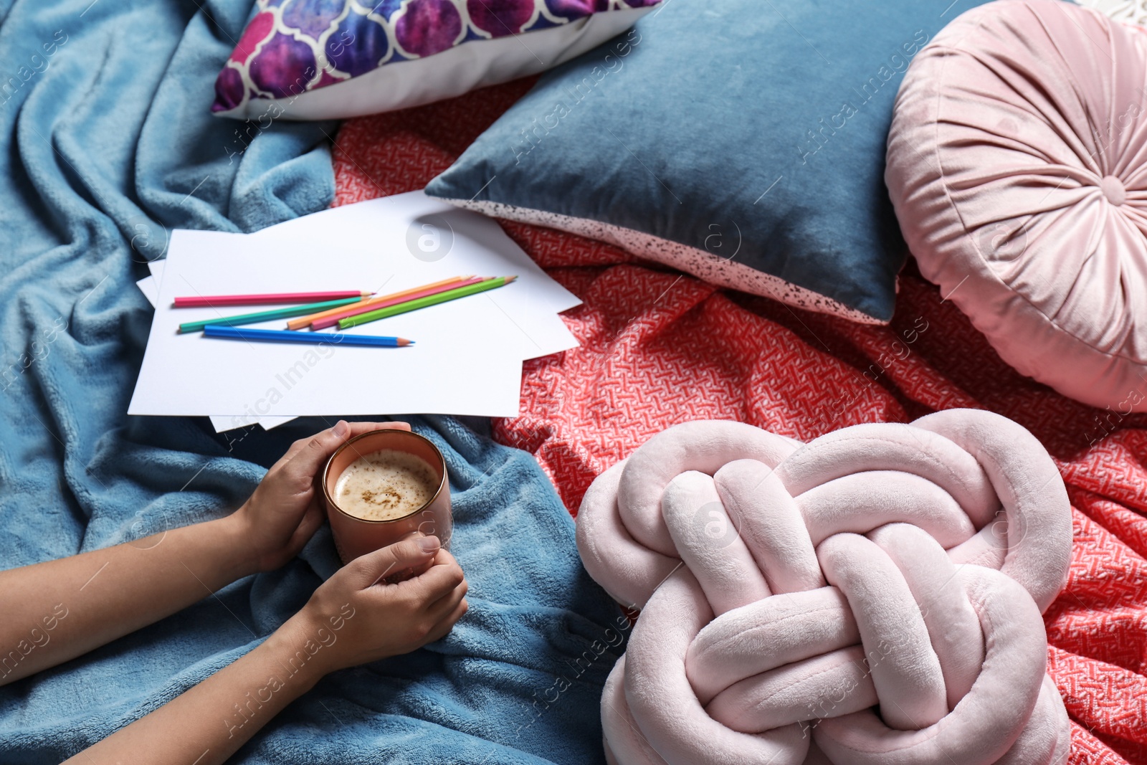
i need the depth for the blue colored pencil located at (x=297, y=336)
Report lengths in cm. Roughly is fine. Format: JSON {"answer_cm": 96}
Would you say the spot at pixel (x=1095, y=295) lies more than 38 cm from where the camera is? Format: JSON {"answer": true}
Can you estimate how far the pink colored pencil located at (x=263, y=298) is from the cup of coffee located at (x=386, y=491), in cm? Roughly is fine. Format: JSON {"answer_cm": 25}
